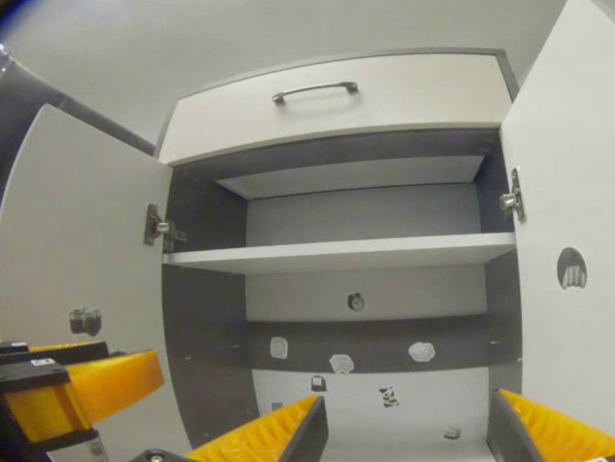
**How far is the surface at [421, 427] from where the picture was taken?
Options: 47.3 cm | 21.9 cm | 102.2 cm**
47.3 cm

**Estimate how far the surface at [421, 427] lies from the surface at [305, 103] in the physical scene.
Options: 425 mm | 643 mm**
643 mm

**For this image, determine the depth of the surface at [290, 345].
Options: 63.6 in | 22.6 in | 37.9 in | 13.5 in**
22.6 in

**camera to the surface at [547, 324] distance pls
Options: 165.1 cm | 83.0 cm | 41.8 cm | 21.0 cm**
21.0 cm

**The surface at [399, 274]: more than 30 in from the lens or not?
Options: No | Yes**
No

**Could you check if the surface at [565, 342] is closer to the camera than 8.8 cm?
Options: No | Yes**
No

